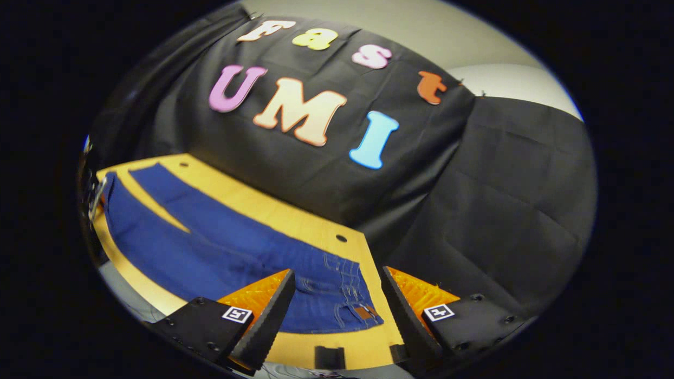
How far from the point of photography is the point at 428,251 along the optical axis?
761 mm

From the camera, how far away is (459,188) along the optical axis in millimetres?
696

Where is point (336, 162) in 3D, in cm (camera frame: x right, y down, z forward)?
(-0.1, -13.3, 72.9)

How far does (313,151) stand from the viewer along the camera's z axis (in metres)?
0.705

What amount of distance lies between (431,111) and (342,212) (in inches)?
29.30

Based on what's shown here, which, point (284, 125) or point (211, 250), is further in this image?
point (284, 125)

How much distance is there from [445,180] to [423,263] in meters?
0.520

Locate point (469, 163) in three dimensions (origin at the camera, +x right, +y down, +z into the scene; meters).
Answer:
(0.662, -0.156, 0.666)

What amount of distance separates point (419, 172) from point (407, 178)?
80 mm

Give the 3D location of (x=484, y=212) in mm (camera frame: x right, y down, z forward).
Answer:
(655, 110, 548)

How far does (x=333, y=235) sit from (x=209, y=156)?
76.2 cm

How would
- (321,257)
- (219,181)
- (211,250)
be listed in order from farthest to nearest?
(219,181) → (321,257) → (211,250)

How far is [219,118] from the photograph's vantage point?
1.955 feet

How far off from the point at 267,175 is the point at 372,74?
0.720 meters

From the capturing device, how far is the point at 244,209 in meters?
0.575

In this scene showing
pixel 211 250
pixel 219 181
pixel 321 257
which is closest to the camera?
pixel 211 250

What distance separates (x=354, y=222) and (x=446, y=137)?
72.0 cm

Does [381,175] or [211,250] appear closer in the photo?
[211,250]

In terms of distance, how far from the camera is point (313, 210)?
0.821m

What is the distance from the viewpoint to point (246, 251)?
1.261 feet

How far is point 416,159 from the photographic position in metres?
0.761

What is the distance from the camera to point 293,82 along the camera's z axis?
0.582 m

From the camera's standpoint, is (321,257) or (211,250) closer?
(211,250)
